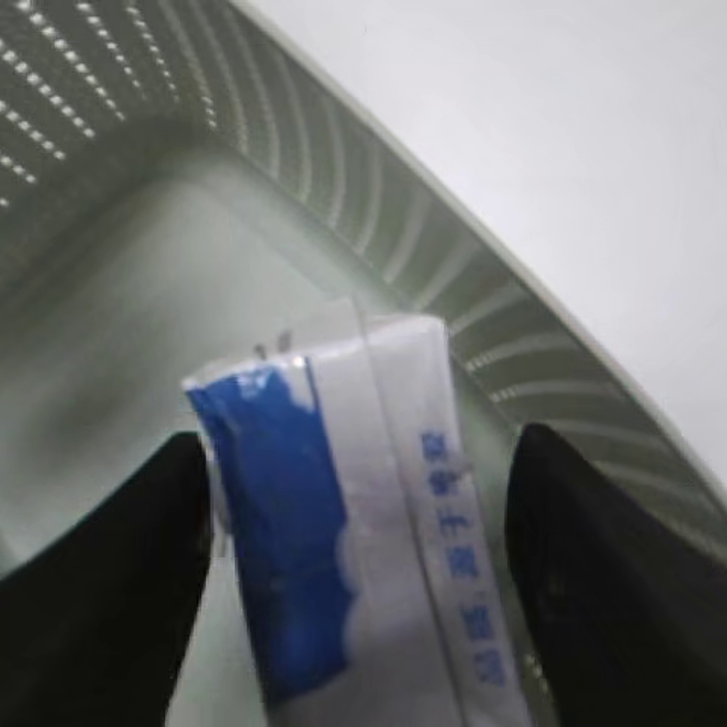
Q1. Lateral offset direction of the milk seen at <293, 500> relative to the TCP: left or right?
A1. left

